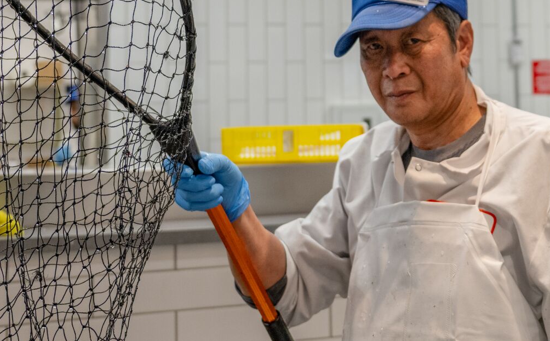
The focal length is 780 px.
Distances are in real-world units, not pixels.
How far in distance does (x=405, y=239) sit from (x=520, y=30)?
12.6 feet

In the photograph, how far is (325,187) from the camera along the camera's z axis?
7.82 feet

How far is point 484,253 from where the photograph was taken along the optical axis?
135 centimetres

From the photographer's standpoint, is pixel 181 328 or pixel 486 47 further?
pixel 486 47

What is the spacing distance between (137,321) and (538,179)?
113 cm

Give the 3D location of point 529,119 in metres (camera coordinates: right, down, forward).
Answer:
(0.47, -0.09, 1.42)

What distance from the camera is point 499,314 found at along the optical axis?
52.6 inches

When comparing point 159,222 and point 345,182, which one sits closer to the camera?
point 159,222

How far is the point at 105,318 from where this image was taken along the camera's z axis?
5.25ft

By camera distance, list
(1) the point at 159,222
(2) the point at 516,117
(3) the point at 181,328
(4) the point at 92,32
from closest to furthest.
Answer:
(1) the point at 159,222 → (2) the point at 516,117 → (3) the point at 181,328 → (4) the point at 92,32

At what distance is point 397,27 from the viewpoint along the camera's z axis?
51.9 inches

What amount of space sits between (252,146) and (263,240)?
871 millimetres

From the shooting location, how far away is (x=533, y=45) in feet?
16.1

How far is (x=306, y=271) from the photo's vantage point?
5.31 ft

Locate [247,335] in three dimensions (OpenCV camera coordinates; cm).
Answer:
(-7, 45, 212)

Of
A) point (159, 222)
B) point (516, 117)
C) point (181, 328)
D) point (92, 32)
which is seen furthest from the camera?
point (92, 32)

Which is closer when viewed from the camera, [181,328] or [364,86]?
[181,328]

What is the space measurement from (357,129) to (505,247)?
1.17 metres

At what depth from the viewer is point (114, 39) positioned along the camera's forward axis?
14.3 feet

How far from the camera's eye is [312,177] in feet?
7.75

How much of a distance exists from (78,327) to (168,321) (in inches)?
9.1

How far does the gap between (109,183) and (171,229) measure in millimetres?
219

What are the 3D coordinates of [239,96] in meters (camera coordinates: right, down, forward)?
(-0.21, -0.43, 4.50)
